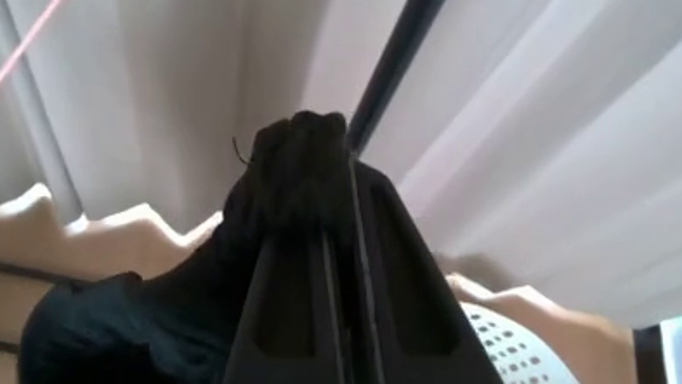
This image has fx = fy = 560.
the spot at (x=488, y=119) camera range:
83 cm
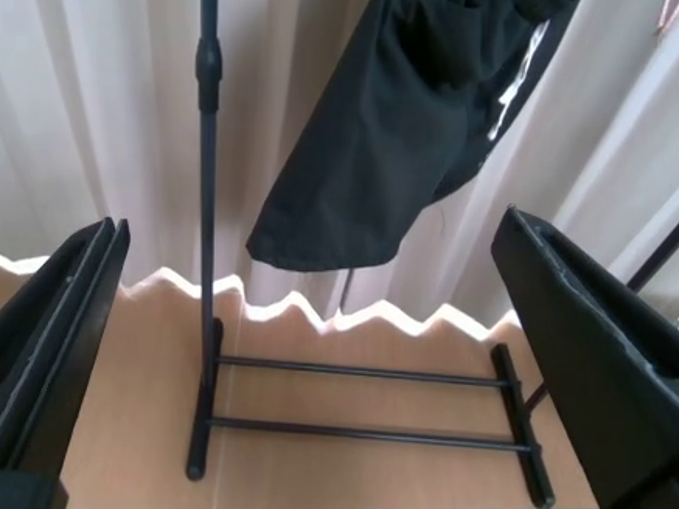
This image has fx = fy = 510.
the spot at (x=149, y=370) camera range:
117 cm
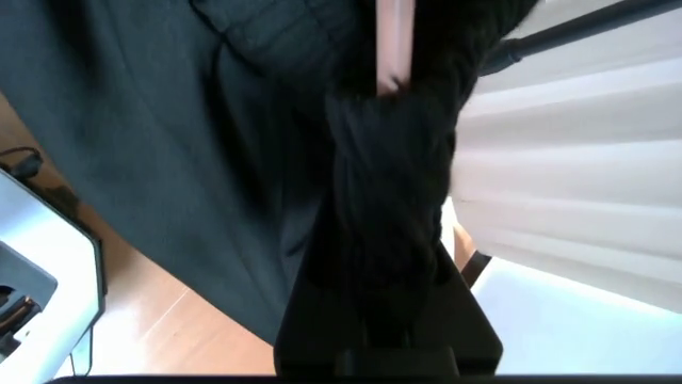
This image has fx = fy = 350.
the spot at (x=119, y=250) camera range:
97 cm
